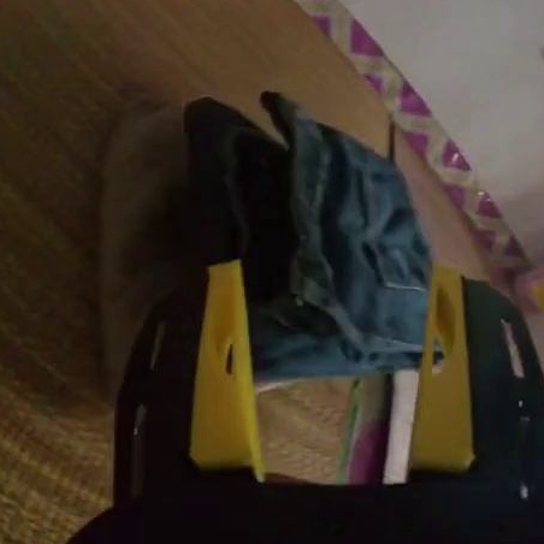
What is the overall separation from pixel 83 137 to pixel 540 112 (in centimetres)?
189.4

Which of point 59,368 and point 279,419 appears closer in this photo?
point 59,368

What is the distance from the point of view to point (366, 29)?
130.6cm

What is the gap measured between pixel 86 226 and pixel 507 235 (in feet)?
7.079

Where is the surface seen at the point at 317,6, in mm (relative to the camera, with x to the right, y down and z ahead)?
(154, -1221, 1286)

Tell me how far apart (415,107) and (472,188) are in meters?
0.567

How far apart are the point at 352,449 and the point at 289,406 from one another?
113mm

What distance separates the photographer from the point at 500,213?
65.86 inches

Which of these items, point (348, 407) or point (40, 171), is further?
point (348, 407)

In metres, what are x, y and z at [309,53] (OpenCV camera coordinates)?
(0.101, -0.730, 1.003)

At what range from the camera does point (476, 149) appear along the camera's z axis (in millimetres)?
1500

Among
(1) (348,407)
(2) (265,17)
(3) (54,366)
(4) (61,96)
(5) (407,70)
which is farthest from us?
(5) (407,70)

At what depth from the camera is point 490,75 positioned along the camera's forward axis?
4.048 feet

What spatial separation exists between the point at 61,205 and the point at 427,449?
0.327 m

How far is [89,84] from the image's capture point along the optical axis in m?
0.347

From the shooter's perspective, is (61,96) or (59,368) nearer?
(59,368)

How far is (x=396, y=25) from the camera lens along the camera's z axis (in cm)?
125.0

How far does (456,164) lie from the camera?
158.4 centimetres

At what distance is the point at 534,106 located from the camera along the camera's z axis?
1233mm

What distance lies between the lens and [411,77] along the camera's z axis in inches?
54.66

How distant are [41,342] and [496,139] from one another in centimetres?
192.3

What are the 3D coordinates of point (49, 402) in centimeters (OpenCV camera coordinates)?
(-16.4, 9.3, 21.4)

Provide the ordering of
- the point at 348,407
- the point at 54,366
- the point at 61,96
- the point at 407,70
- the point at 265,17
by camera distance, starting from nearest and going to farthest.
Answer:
the point at 54,366
the point at 61,96
the point at 348,407
the point at 265,17
the point at 407,70
